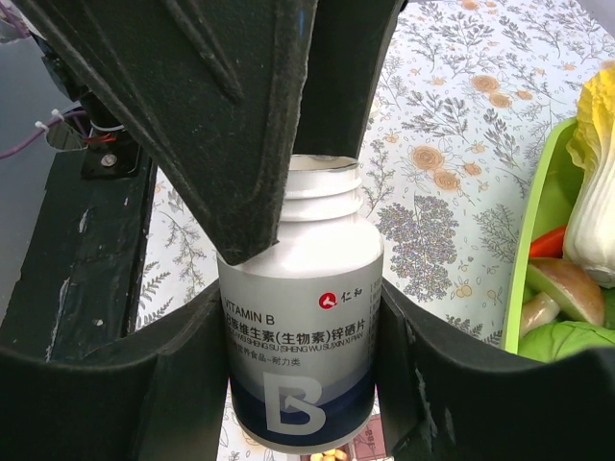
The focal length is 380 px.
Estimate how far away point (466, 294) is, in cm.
36.8
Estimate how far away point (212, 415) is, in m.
0.107
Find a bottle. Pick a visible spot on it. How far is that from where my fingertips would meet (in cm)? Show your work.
Where the fingertips would meet: at (304, 283), depth ≈ 14.9 cm
Bottle: at (300, 304), depth ≈ 9.5 cm
Forward = object depth - fingertip depth = 9.5 - 14.9 = -5.4 cm
Right of the fingertips ≈ -0.1 cm
Down from the fingertips ≈ -0.1 cm
Straight-line distance = √(forward² + right² + down²) = √((-5.4)² + (-0.1)² + (-0.1)²) = 5.4 cm
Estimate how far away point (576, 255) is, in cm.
31.6
